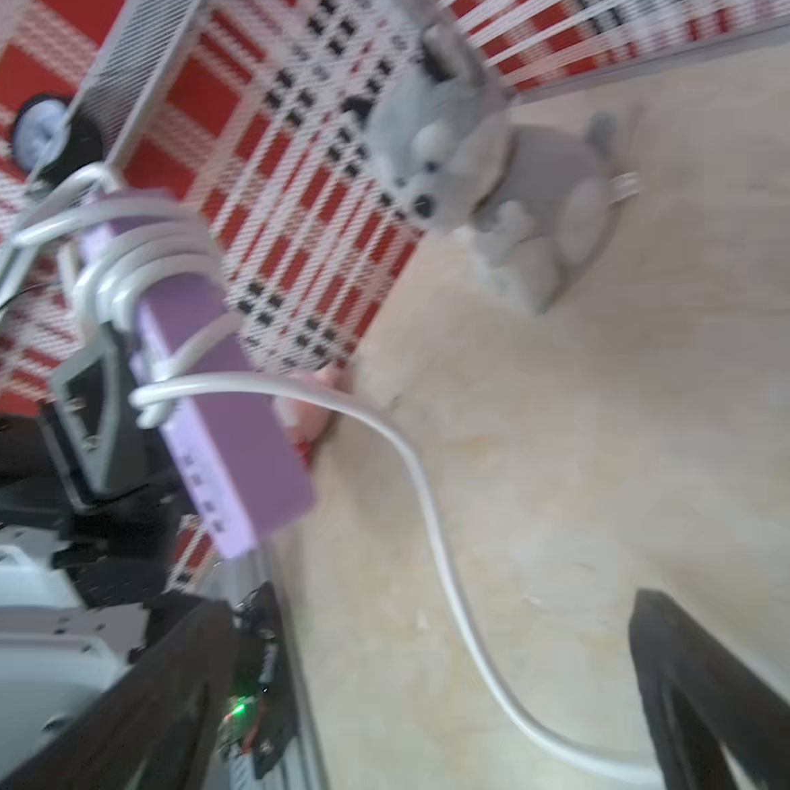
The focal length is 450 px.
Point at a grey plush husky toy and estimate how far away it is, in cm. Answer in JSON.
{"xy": [484, 178], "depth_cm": 35.8}
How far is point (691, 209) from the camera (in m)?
0.373
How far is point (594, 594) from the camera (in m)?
0.299
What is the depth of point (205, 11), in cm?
57.0
